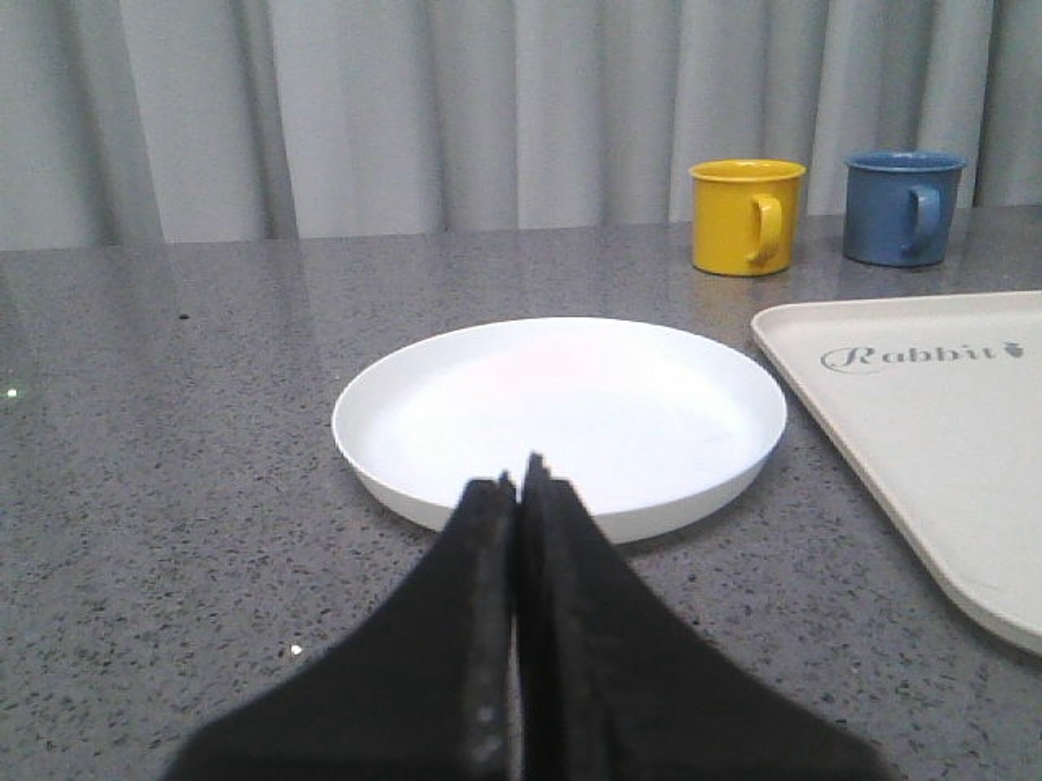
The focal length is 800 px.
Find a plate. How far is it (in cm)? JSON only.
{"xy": [656, 418], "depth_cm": 35.3}
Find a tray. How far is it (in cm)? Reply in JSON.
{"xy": [920, 386], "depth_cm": 36.4}
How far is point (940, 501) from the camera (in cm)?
27.8
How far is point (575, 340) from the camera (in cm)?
42.0
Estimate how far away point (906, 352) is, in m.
0.41
